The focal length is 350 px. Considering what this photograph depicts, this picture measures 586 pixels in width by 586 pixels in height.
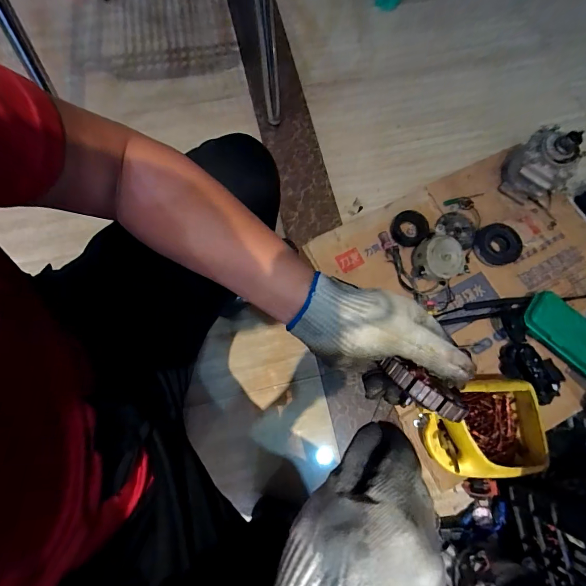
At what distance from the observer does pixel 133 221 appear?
0.316 meters

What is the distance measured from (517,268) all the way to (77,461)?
38.41 inches

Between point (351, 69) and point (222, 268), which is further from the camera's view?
point (351, 69)

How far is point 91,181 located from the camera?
293 mm

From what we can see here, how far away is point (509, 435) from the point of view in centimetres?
75.1

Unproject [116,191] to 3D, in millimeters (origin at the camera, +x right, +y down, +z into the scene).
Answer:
(-152, -88, 307)

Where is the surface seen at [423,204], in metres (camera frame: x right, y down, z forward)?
(0.344, -0.232, 0.926)

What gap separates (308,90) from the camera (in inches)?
40.77

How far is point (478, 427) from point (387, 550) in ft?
2.261

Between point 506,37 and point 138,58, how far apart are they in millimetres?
1205

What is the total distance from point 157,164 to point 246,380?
585mm

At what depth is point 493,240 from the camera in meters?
0.883

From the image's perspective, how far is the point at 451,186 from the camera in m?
0.962

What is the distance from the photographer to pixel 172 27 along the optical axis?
1.006 meters

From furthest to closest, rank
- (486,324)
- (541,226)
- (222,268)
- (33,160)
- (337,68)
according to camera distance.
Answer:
(337,68)
(541,226)
(486,324)
(222,268)
(33,160)

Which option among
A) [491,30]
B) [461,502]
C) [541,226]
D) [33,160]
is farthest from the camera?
[491,30]

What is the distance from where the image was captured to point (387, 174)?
0.970m

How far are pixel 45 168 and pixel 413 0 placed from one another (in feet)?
4.863

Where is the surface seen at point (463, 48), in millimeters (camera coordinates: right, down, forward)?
(563, -807, 1161)

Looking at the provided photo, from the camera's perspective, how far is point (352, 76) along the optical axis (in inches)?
41.14

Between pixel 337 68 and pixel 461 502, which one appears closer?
pixel 461 502

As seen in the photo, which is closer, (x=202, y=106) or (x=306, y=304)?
(x=306, y=304)

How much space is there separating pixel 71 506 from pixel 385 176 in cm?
94.2
